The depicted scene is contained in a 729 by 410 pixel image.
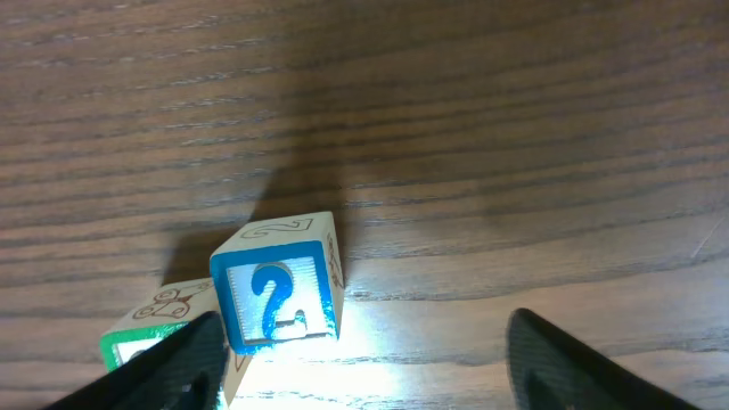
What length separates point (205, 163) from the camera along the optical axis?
0.389 ft

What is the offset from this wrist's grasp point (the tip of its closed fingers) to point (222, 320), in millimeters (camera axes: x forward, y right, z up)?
(1, -36, 4)

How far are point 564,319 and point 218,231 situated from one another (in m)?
0.12

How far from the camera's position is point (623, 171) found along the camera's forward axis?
11.8cm

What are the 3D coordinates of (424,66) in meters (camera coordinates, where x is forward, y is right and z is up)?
(0.112, 0.019, 0.041)

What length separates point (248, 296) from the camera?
9.4cm

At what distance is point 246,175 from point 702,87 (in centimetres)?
14.4

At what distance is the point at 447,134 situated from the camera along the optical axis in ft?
0.38

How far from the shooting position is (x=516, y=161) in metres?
0.12

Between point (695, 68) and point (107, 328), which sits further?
point (107, 328)

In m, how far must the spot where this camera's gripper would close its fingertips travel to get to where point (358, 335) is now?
0.04

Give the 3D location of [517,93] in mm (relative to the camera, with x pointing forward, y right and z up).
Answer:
(113, 48, 34)

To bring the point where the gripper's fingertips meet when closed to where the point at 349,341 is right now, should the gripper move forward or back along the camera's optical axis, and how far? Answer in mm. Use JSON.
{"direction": "forward", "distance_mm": 36}

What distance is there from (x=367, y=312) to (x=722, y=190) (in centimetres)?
12.3

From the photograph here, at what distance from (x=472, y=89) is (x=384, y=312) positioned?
0.259 ft

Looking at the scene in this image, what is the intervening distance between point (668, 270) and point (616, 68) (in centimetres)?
7.0

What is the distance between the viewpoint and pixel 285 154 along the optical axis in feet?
0.39

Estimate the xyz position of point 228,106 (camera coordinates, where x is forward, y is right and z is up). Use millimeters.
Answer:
(115, -41, 30)

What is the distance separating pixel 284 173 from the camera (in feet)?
0.39

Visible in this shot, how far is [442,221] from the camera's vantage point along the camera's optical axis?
0.399 ft

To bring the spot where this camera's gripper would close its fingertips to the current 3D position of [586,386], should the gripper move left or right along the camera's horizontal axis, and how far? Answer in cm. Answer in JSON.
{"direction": "right", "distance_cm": 3.8}

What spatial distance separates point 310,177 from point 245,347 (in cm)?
5.3

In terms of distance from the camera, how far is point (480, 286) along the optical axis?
126mm
